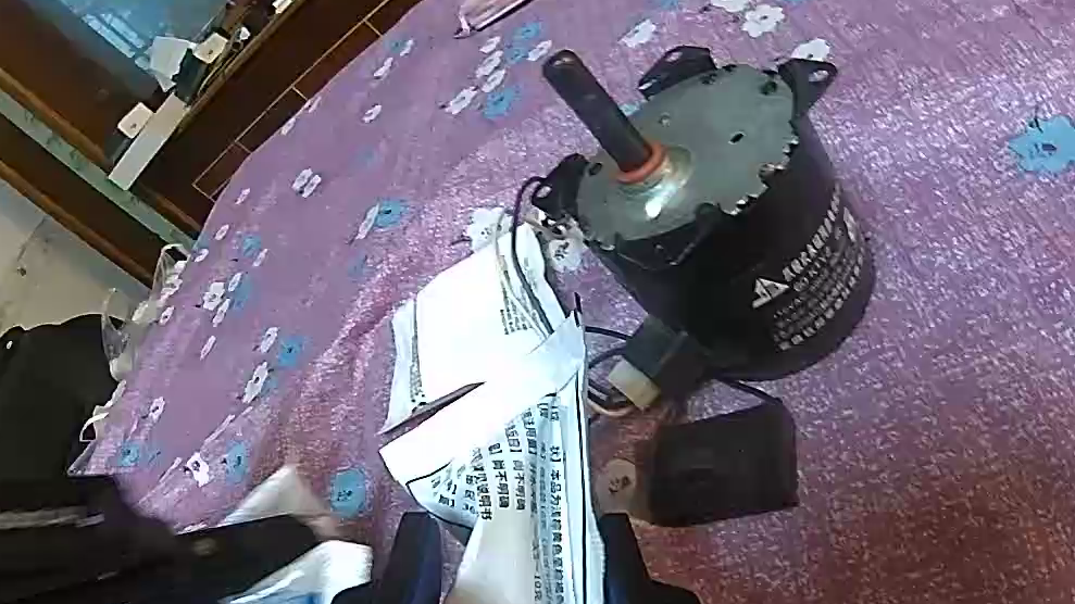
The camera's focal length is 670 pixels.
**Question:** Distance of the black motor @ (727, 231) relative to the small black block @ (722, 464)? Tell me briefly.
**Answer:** It comes to 50 millimetres.

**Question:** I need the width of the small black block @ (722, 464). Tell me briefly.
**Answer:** The small black block @ (722, 464): about 23 millimetres.

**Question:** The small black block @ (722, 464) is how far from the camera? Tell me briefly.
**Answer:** About 138 millimetres from the camera.

